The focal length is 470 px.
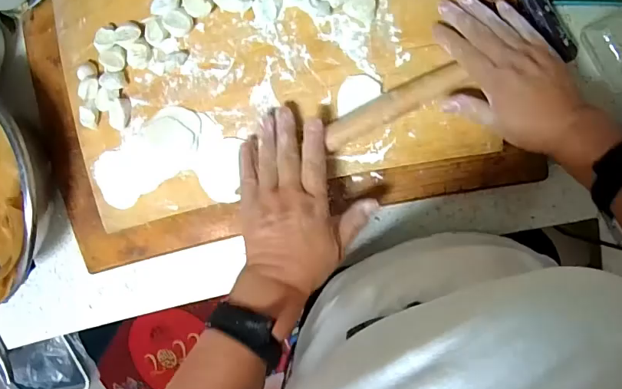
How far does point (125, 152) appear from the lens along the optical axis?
0.52m

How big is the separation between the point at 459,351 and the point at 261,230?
10.27 inches

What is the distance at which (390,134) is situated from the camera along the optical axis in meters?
0.47

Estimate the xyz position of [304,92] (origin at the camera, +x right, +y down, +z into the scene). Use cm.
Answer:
(-0.8, -10.4, 47.3)

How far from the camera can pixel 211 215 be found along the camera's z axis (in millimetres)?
541

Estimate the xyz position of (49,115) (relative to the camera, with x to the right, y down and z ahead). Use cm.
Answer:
(-33.7, -12.0, 54.2)

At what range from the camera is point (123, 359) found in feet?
5.00

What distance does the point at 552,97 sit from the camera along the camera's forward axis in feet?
1.23

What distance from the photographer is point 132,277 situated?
0.59 metres

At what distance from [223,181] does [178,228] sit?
9.8 cm

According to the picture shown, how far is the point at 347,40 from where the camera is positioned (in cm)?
45.8

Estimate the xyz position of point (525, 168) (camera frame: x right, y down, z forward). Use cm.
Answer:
(22.7, -3.6, 47.1)

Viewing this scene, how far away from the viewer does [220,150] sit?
0.50 m

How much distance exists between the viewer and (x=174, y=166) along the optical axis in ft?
1.67
